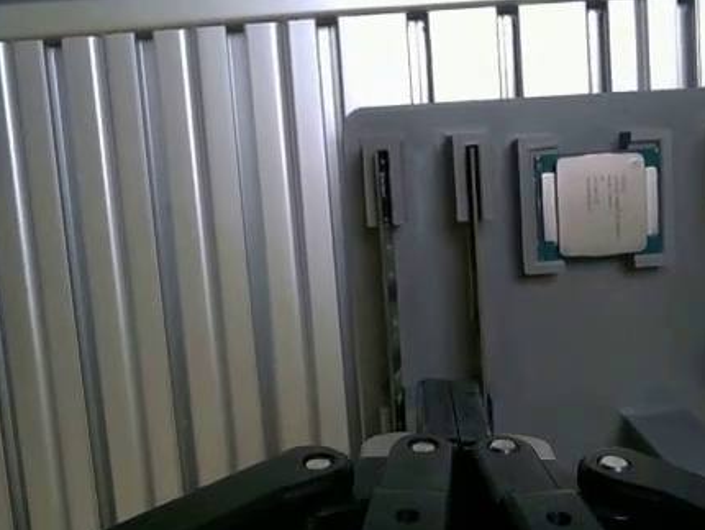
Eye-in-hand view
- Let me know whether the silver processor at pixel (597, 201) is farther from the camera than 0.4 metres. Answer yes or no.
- no
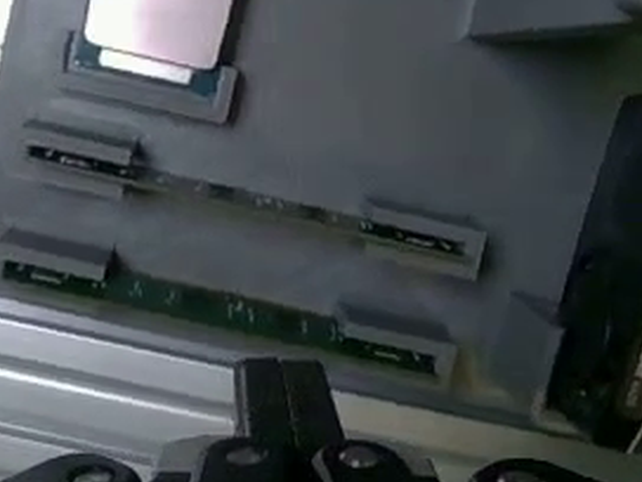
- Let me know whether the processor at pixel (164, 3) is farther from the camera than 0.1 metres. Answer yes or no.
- yes
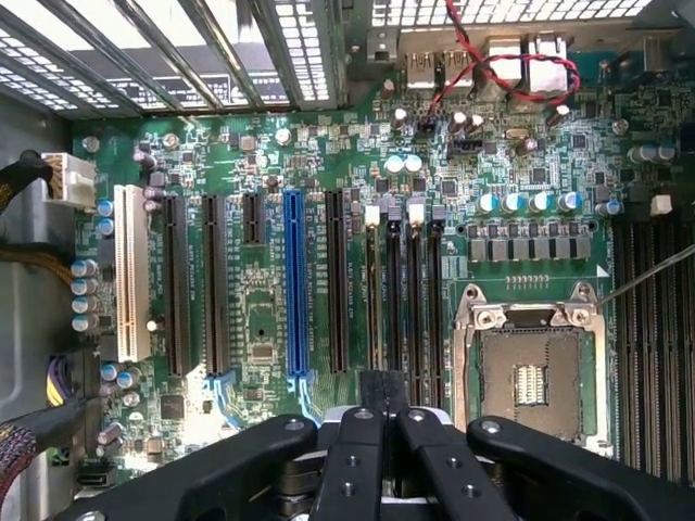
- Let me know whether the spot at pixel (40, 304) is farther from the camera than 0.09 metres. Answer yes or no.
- yes
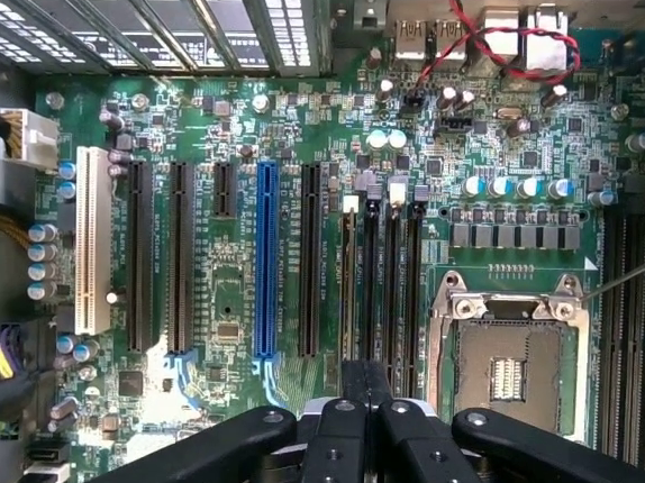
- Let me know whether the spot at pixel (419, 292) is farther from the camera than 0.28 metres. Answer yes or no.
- no
